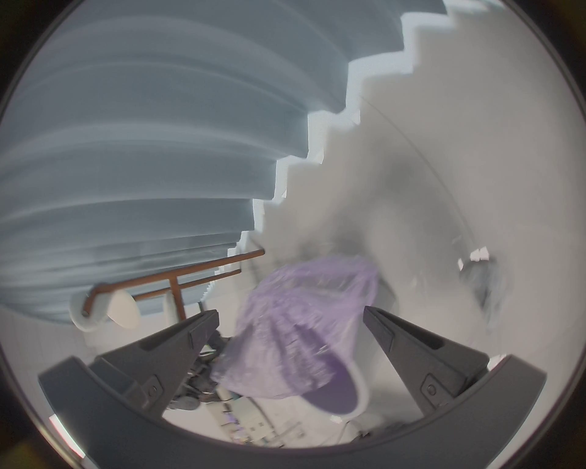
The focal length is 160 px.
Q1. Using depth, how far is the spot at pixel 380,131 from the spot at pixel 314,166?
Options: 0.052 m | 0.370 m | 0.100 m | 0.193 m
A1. 0.193 m

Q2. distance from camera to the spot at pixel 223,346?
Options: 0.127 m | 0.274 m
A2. 0.274 m

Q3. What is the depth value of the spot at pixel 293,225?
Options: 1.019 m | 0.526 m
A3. 0.526 m

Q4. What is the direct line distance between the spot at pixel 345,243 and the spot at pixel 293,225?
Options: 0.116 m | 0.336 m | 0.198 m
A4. 0.198 m

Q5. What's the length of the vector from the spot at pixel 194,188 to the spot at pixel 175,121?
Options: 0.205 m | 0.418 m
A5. 0.205 m

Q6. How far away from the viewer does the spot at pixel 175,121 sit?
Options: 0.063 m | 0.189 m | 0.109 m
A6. 0.189 m

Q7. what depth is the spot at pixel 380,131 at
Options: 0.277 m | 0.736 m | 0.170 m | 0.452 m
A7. 0.277 m

